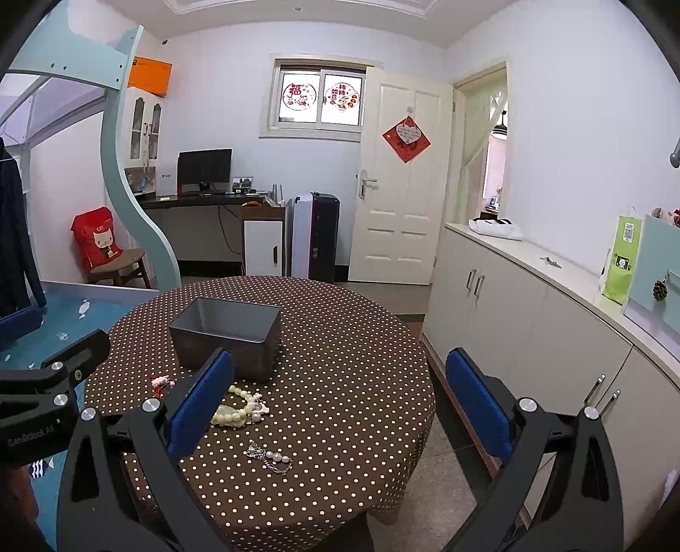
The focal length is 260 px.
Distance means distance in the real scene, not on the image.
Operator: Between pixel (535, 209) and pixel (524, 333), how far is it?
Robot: Pixel (524, 333) and pixel (535, 209) sit about 83.5 cm from each other.
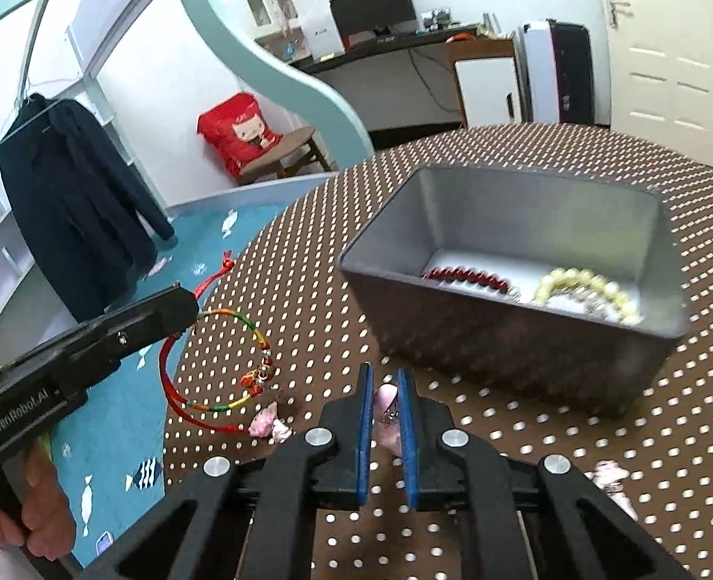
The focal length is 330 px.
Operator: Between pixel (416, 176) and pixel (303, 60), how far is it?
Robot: Pixel (303, 60) and pixel (416, 176) sit about 225.6 cm from each other.
